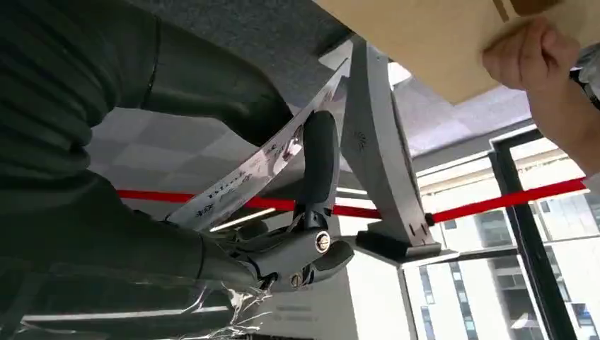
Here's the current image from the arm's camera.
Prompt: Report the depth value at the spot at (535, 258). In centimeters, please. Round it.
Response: approx. 276 centimeters

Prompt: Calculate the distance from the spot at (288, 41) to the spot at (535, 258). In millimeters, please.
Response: approx. 2917 millimeters

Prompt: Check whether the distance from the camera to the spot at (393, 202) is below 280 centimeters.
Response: yes

